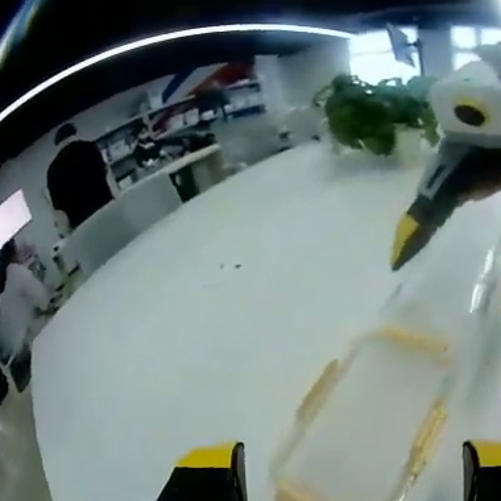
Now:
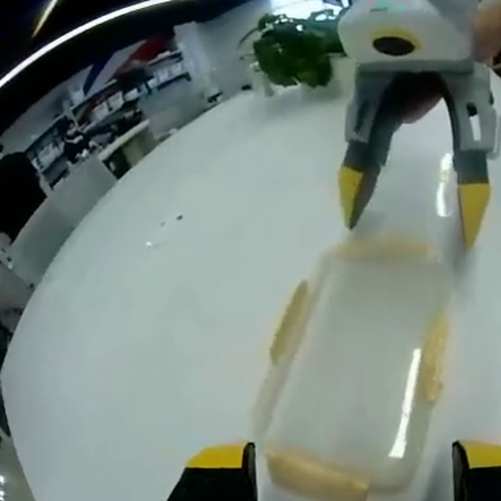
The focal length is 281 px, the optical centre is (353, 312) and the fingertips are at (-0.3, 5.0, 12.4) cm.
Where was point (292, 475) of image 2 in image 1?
out of view
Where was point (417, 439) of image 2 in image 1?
[396, 500]
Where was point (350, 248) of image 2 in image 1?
[381, 332]
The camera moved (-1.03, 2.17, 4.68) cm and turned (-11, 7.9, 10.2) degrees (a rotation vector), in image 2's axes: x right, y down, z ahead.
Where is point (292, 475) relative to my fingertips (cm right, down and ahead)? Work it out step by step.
Match in image 1: out of view, so can't triangulate
Depth ≈ 14.9 cm
Right of the camera ≈ -3.8 cm
Down from the camera ≈ 10.0 cm
Offset = (right, down, depth) − fingertips = (-3.8, 10.0, 14.9) − (-0.3, 5.0, 12.4) = (-3.5, 5.0, 2.5) cm
Is that point where the fingertips would close? no
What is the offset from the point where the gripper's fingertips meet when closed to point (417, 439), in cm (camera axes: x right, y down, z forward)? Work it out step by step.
Match in image 1: (396, 500)
Lens distortion: too large to triangulate
Depth ≈ 15.3 cm
Right of the camera ≈ 3.8 cm
Down from the camera ≈ 7.6 cm
Offset = (right, down, depth) − fingertips = (3.8, 7.6, 15.3) − (-0.3, 5.0, 12.4) = (4.1, 2.6, 2.9) cm
Is that point where the fingertips would close? no
